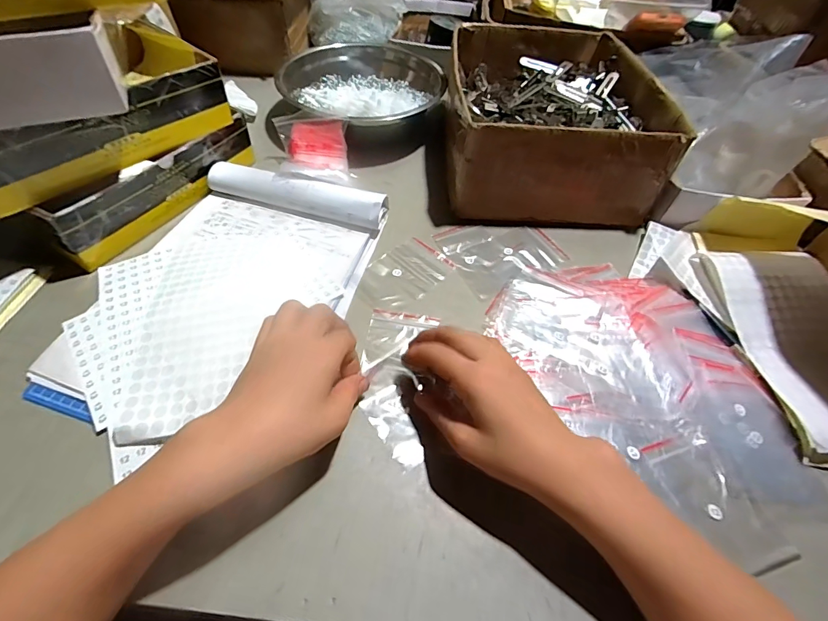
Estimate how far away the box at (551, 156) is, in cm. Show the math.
Edges: (445, 134), (695, 134)
True size ≈ 35.8 cm
Size in the image = 695 - 445 = 250 px
Focal length ≈ 410 px
Distance = focal length · true size / size in the image = 410 · 35.8 / 250 = 58.7 cm
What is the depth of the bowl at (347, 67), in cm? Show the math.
Edges: (293, 56), (427, 114)
True size ≈ 22.9 cm
Size in the image = √((427 - 293)² + (114 - 56)²) = 146 px
Distance = focal length · true size / size in the image = 410 · 22.9 / 146 = 64.3 cm
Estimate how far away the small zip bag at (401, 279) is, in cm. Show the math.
Edges: (370, 306), (439, 251)
True size ≈ 9.8 cm
Size in the image = √((439 - 370)² + (306 - 251)²) = 88 px
Distance = focal length · true size / size in the image = 410 · 9.8 / 88 = 45.7 cm
